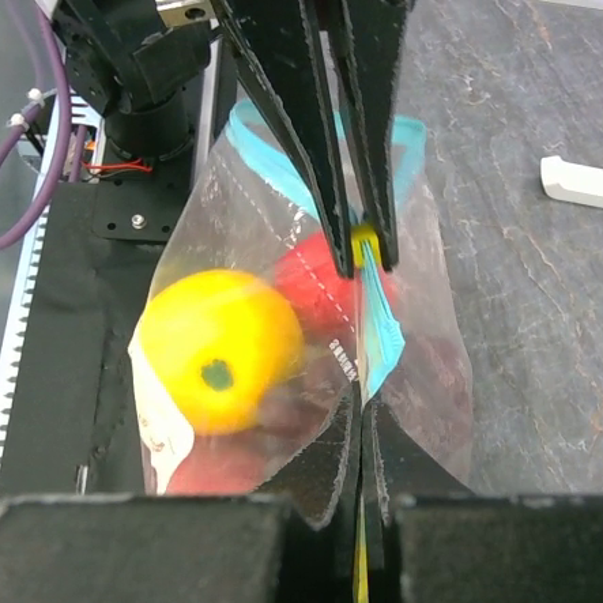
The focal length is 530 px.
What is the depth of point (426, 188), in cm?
46.2
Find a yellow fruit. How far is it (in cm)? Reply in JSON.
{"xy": [219, 334], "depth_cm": 21.9}
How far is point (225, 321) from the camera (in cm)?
22.1
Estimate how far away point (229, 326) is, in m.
0.221
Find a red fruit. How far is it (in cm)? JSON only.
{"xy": [223, 466], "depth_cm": 21.1}
